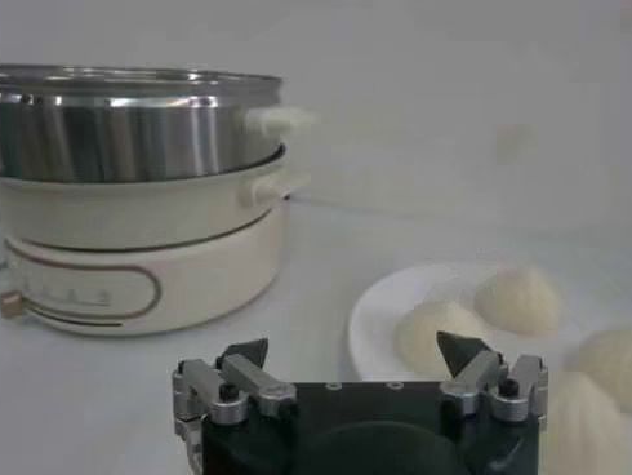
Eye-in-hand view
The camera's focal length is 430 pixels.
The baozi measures 8.6 cm across.
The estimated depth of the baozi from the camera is 43.7 cm.
